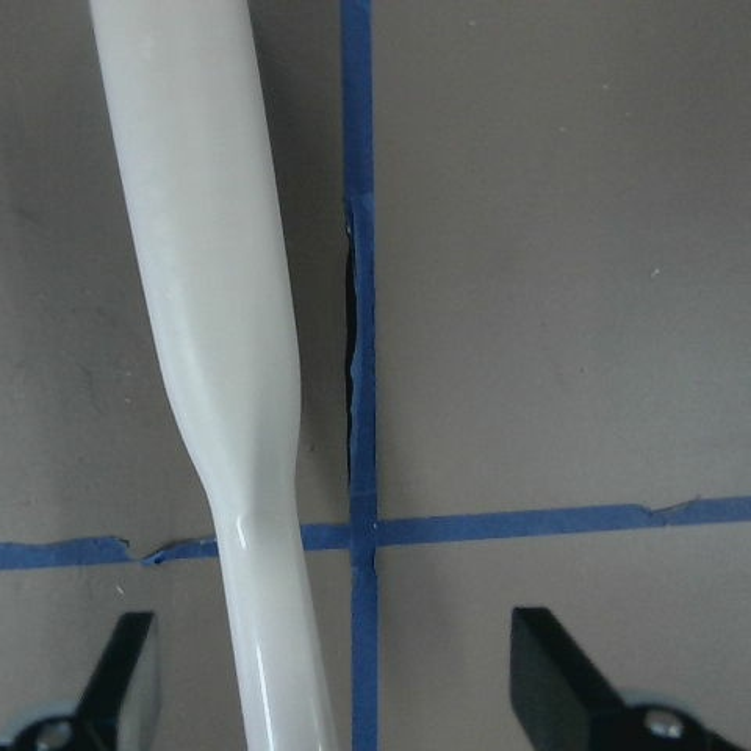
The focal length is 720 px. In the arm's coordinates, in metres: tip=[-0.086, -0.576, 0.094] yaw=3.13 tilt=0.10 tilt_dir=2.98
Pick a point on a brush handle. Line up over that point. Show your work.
Brush handle: pixel (179, 66)
Where the gripper would land: (312, 581)
Gap right in the picture: about -0.032 m
Gap up in the picture: about 0.133 m
Picture right, in the arm's axes = (cos(yaw), sin(yaw)) = (cos(3.13), sin(3.13)) = (-1.000, 0.012)
Picture up, in the arm's axes = (-sin(yaw), cos(yaw)) = (-0.012, -1.000)
Move = gap right * picture right + gap up * picture up = -0.032 * (-1.000, 0.012) + 0.133 * (-0.012, -1.000) = (0.030, -0.133) m
New position = tip + move = (-0.086, -0.576) + (0.030, -0.133) = (-0.056, -0.709) m
Length of the move = sqrt(0.030^2 + (-0.133)^2) = 0.136 m
Lined up before the move (within 0.02 m)? 0.136 >= 0.02, so no
